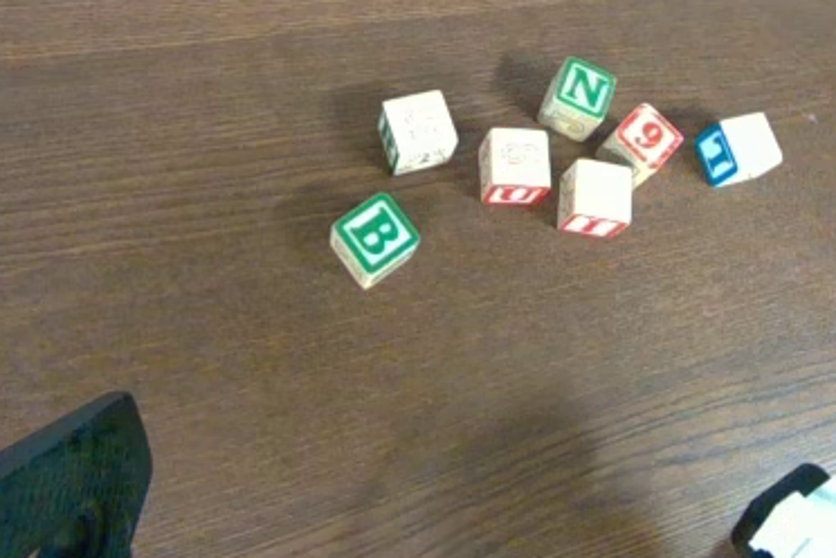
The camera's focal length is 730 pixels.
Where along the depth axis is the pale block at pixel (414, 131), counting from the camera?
around 35.8 cm
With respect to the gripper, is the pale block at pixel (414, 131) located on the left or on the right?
left
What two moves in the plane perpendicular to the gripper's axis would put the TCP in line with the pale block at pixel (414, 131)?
left 4.6 cm, then down 6.8 cm
